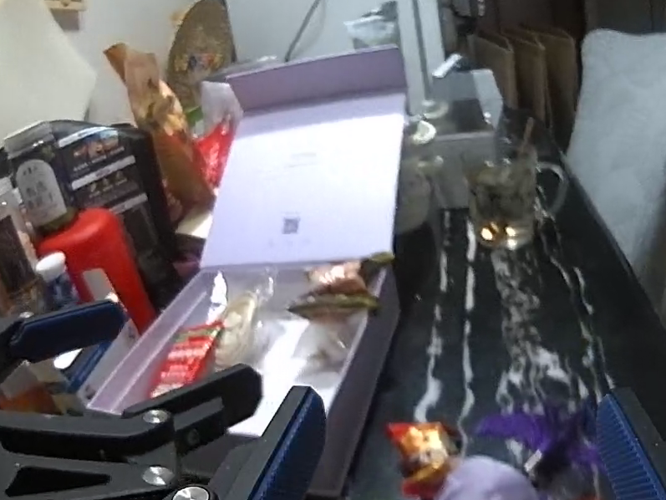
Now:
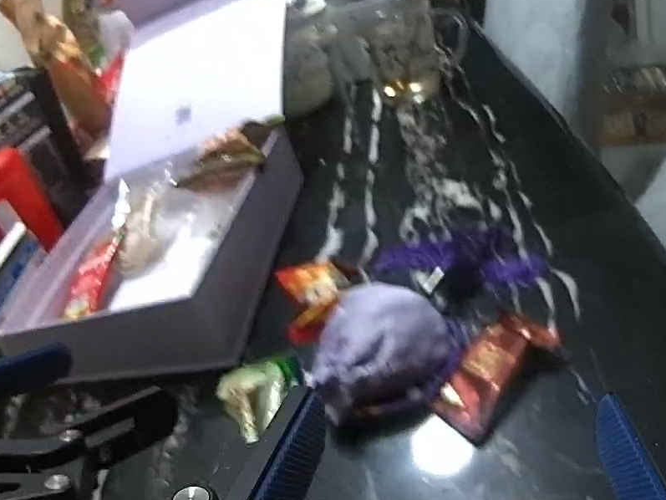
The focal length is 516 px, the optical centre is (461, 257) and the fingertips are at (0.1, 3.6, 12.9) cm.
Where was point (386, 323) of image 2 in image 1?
out of view
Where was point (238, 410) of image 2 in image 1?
out of view
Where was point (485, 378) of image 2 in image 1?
out of view
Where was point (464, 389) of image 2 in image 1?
out of view
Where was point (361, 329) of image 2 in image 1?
out of view
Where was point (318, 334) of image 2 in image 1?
[433, 497]
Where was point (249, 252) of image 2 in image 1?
[356, 392]
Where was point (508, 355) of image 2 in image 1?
out of view
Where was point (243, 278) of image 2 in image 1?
[349, 415]
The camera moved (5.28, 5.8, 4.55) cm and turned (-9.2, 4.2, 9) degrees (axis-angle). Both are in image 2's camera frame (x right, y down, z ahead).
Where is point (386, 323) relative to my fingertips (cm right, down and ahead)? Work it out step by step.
In image 1: out of view, so can't triangulate
Depth by eye ≈ 24.3 cm
Right of the camera = (x - centre x) * depth / focal length = (386 - 461) * 24.3 / 516 = -3.5 cm
Down from the camera = (y - centre y) * depth / focal length = (323 - 257) * 24.3 / 516 = 3.1 cm
From the fingertips = (right, down, depth) - fingertips = (-3.5, 3.1, 24.3) - (0.1, 3.6, 12.9) = (-3.6, -0.5, 11.4) cm
If I closed now, would that point be between the fingertips? no
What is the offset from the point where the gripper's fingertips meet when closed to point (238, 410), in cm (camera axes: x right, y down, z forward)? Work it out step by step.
In image 1: out of view, so can't triangulate
Depth by eye ≈ 24.1 cm
Right of the camera ≈ -11.5 cm
Down from the camera ≈ 7.9 cm
From the fingertips = (right, down, depth) - fingertips = (-11.5, 7.9, 24.1) - (0.1, 3.6, 12.9) = (-11.6, 4.3, 11.2) cm
If I closed now, would that point be between the fingertips? no
